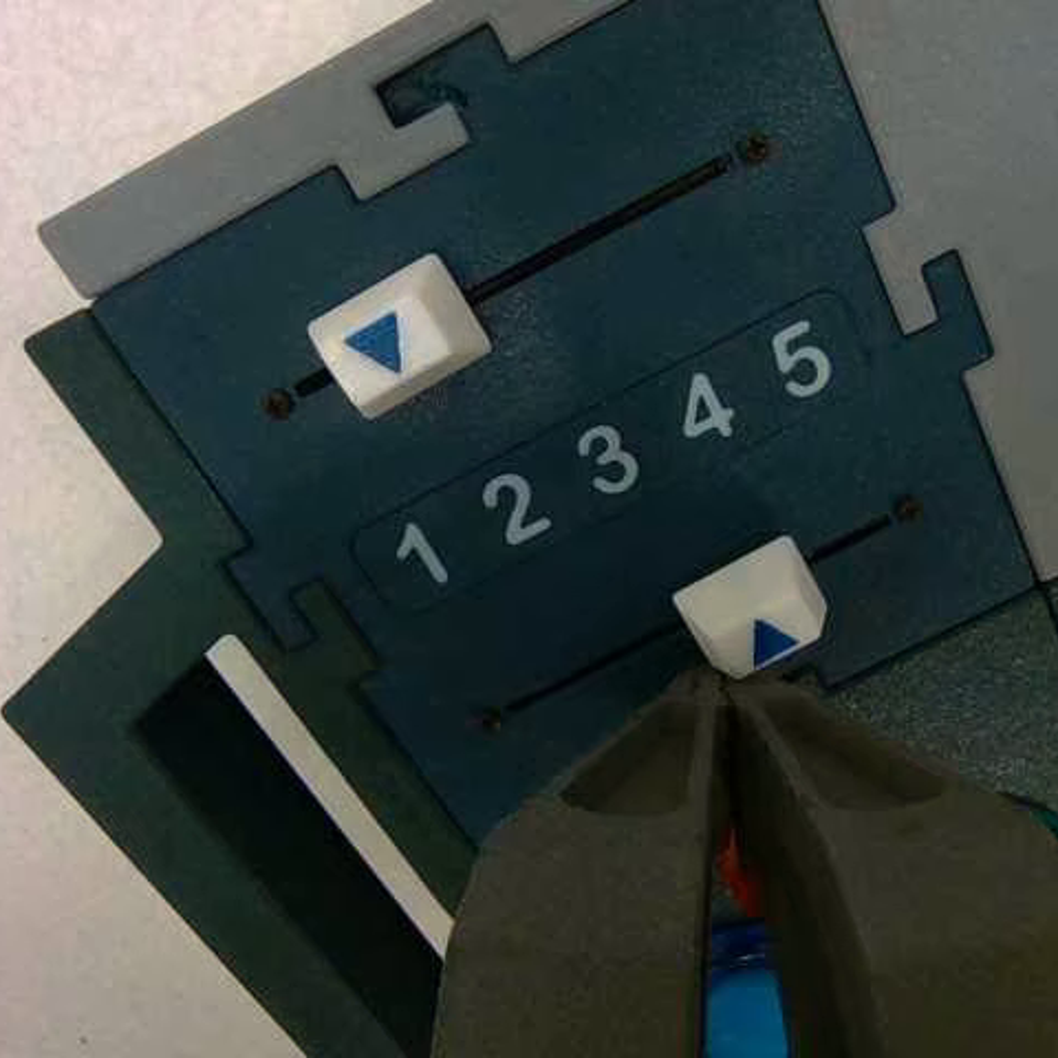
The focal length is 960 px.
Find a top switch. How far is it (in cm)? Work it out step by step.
Position in the image: (395, 340)
Endpoints: (333, 375), (463, 300)
Size in pixels = sqrt((463 - 333)^2 + (375 - 300)^2) = 150 px
Real size: about 1.8 cm
Distance = focal length * real size / size in pixels = 960 * 1.8 / 150 = 11.5 cm
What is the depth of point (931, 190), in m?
0.128
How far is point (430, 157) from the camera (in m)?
0.121
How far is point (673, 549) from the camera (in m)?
0.142
